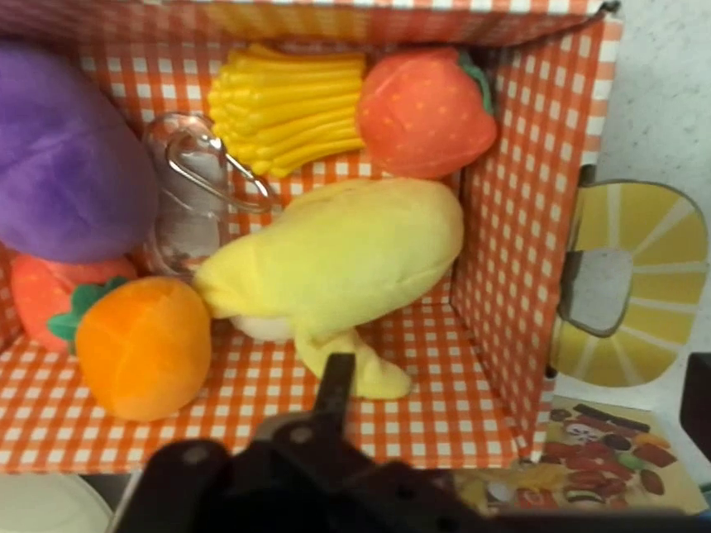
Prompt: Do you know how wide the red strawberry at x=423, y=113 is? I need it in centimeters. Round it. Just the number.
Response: 5

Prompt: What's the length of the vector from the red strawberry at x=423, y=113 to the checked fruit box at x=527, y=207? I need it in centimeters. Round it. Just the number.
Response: 5

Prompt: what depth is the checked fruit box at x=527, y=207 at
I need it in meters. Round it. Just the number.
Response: 0.23

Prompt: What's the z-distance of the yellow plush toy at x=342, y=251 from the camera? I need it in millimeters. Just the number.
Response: 242

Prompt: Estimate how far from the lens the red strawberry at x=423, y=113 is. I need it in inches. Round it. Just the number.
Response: 9

